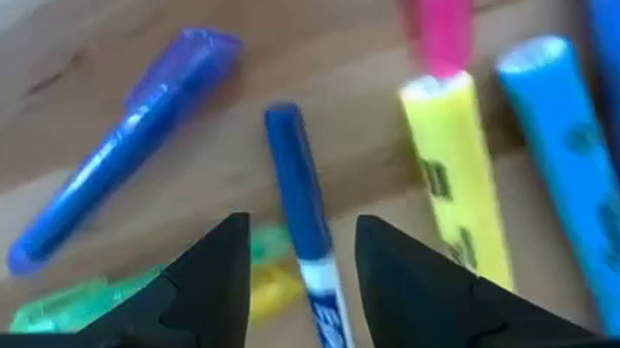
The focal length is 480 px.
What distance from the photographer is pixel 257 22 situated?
0.394 ft

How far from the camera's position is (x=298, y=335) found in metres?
0.16

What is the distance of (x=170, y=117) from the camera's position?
0.383 ft

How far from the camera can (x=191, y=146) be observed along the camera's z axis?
0.13 m

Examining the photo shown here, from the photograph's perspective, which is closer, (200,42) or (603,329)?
(200,42)

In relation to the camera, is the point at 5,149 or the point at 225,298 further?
the point at 5,149

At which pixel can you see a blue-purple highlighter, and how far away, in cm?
(124, 145), 11.6 cm

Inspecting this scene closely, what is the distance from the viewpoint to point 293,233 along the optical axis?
138mm

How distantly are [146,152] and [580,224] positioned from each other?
0.417 ft

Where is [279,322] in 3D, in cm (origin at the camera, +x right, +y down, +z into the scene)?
(-1.0, 4.8, 15.8)

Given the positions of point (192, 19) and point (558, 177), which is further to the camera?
point (558, 177)

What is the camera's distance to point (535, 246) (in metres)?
0.17

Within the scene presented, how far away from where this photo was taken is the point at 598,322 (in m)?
0.19

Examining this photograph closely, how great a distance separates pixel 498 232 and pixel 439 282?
0.07 m

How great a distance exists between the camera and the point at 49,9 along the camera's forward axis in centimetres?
10.8

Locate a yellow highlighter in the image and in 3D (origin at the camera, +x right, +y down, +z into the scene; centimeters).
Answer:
(452, 167), at (3.7, -0.2, 13.0)

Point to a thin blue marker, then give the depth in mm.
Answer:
(307, 241), 138 mm

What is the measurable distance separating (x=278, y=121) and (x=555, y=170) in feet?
0.26

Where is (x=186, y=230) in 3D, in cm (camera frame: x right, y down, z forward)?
(-3.6, 1.7, 13.8)
